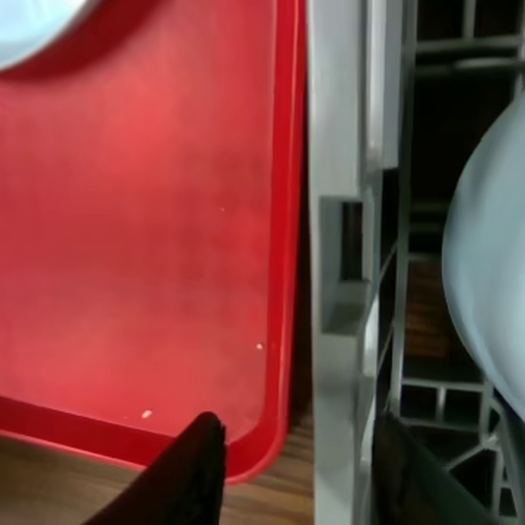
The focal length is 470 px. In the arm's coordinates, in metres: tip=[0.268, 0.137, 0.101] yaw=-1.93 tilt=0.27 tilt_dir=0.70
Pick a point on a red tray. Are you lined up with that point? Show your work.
Red tray: pixel (69, 190)
Going straight down, the gripper lands at: (307, 402)
Gap right in the picture ≈ -0.137 m
Gap up in the picture ≈ 0.027 m
Picture right, in the arm's axes = (cos(yaw), sin(yaw)) = (cos(-1.93), sin(-1.93)) = (-0.352, -0.936)
Picture up, in the arm's axes = (-sin(yaw), cos(yaw)) = (0.936, -0.352)
Move = gap right × picture right + gap up × picture up = -0.137 × (-0.352, -0.936) + 0.027 × (0.936, -0.352) = (0.073, 0.119) m
Goal = tip + move = (0.268, 0.137) + (0.073, 0.119) = (0.341, 0.256) m
Length of the move = √(0.073² + 0.119²) = 0.140 m
Lined up (within 0.02 m)? 0.140 ≥ 0.02, so no
